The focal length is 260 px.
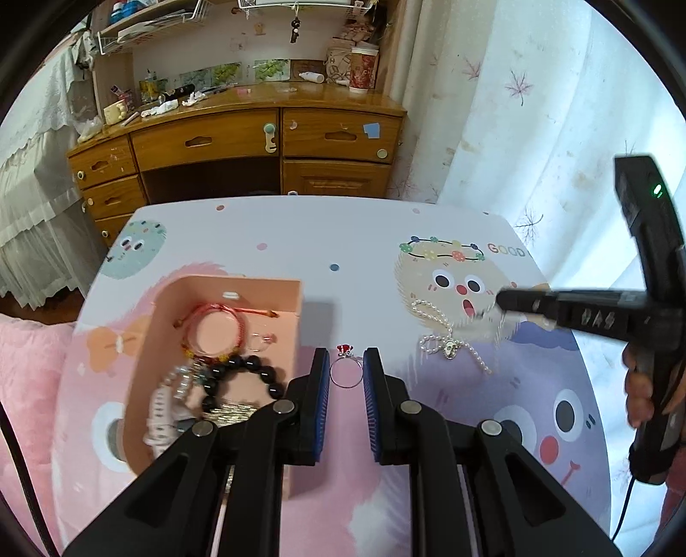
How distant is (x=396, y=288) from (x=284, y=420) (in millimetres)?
232

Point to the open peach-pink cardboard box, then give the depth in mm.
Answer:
[274,300], 232 mm

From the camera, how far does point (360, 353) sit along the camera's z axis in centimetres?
23.3

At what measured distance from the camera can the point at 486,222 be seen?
1.314ft

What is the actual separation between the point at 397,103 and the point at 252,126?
0.439 meters

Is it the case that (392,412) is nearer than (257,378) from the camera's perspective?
Yes

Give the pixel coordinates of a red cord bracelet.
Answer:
[214,326]

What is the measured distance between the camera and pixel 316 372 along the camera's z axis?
94 millimetres

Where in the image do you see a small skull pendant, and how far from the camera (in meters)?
[449,351], 0.241 meters

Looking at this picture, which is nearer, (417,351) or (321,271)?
(417,351)

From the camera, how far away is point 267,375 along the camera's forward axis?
0.197 metres

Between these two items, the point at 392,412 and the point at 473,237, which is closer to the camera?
the point at 392,412

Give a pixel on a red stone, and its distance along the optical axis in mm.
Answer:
[347, 372], 221 mm

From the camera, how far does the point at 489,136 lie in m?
0.350

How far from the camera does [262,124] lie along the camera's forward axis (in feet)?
1.941

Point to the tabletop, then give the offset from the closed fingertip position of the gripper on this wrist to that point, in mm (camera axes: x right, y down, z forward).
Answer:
(299, 232), offset (-52, -109, 193)

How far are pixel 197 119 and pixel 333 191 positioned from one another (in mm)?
482

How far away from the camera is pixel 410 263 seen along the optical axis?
1.017 ft

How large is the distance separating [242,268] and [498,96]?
18.78 inches

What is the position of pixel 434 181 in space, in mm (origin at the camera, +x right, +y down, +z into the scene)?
(221, -263, 567)

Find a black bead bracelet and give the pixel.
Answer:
(244, 373)

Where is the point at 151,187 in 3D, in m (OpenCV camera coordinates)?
(-0.659, -0.359, 0.690)

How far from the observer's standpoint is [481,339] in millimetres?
254
